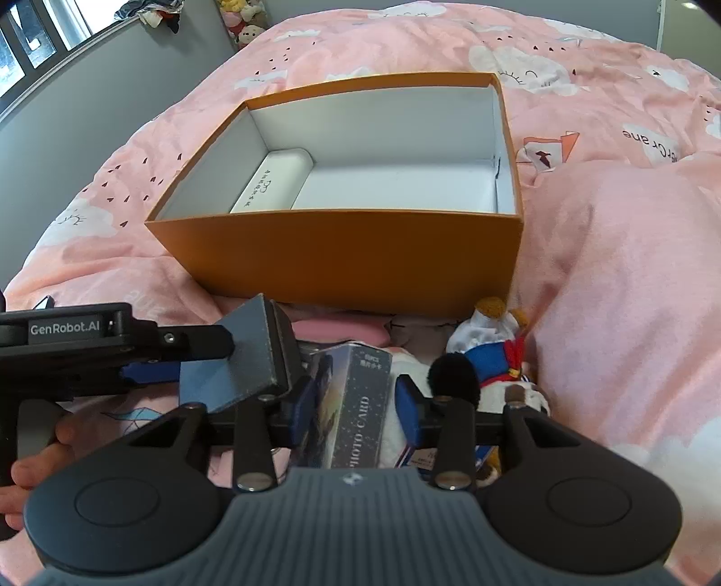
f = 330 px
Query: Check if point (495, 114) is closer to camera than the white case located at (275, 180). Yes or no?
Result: Yes.
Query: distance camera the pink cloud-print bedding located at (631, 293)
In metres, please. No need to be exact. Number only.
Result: 0.14
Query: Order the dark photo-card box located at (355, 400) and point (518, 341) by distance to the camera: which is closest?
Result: dark photo-card box located at (355, 400)
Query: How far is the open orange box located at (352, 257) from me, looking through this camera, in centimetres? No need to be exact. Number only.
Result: 23
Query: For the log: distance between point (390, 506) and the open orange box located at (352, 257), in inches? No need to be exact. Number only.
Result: 7
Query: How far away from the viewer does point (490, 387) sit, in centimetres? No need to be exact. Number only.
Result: 16
